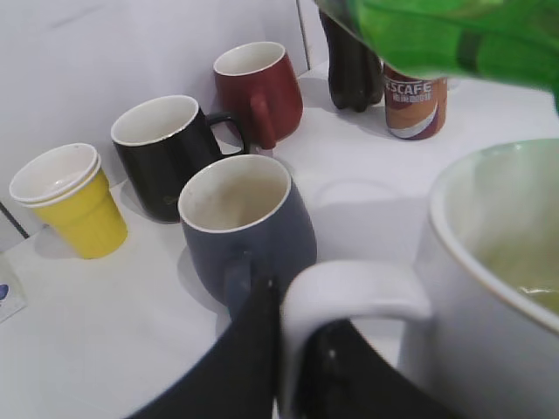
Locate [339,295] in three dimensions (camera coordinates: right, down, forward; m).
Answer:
(0.012, 0.020, 0.086)

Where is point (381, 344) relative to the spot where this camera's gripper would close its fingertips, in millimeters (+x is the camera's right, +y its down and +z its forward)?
(62, 63, 153)

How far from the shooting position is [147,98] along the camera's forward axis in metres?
0.466

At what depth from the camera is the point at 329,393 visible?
0.067 metres

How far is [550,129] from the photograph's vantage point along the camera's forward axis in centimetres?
39.5

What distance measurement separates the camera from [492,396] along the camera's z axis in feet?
0.285

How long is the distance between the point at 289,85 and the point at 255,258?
24.8 cm

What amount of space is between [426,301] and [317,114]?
0.430 metres

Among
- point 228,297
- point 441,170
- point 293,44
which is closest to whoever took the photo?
point 228,297

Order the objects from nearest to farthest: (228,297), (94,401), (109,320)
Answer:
(228,297) < (94,401) < (109,320)

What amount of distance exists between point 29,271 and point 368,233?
306 mm

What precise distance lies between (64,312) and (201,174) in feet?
0.540

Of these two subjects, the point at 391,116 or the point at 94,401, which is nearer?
the point at 94,401

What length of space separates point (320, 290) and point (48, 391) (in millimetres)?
291

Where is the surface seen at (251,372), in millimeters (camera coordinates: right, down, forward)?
(-5, 30, 74)

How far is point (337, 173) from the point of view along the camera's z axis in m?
0.414

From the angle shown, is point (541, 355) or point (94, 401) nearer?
point (541, 355)

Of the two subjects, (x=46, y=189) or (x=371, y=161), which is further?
(x=371, y=161)

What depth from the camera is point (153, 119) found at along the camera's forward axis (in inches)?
16.24

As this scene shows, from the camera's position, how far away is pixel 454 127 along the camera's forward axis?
42.9cm

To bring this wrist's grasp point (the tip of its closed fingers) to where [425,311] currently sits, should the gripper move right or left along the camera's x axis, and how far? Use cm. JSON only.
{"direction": "right", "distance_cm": 2.8}

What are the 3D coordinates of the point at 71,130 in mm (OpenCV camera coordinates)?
(-205, -64, 427)

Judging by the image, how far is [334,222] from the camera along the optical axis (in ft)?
1.197

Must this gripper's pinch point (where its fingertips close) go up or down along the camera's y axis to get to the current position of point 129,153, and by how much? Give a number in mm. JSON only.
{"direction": "up", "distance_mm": 67}

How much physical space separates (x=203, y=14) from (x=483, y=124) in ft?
1.031

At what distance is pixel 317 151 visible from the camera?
1.472ft

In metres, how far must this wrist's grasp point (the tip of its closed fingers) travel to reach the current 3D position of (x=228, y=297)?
0.132
